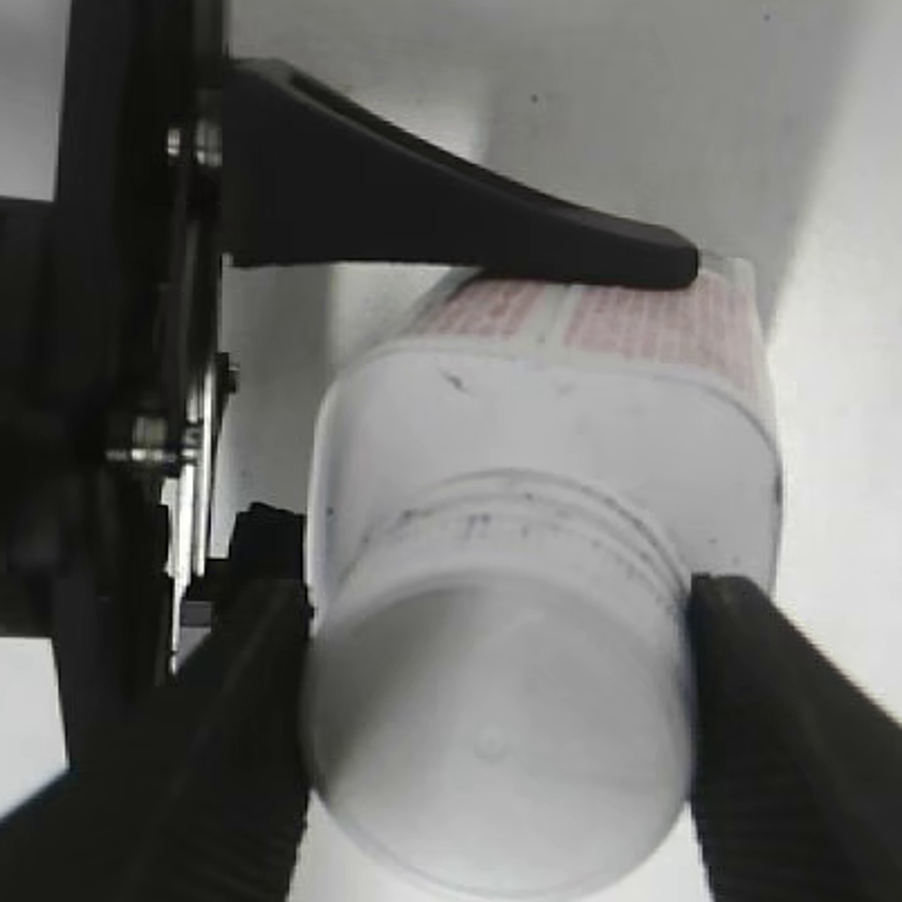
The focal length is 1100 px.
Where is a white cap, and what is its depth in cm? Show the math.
Pixel: (501, 705)
Edge pixels: (499, 474), (499, 900)
Apparent size = 900 - 474 = 426 px
Real size ≈ 4.2 cm
Depth = focal length · real size / apparent size = 1100 · 4.2 / 426 = 10.8 cm
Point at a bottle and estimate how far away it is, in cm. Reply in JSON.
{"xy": [550, 449], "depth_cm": 11.9}
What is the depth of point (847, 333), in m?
0.211
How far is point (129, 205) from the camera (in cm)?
13.2
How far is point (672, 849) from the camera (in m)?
0.264
